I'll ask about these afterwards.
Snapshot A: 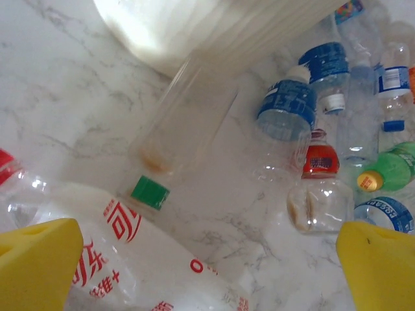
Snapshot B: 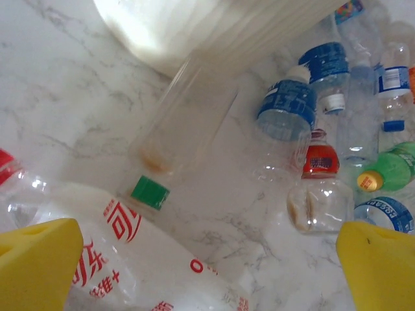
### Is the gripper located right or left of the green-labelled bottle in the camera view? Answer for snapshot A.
Left.

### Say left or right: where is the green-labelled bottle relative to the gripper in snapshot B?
Right.

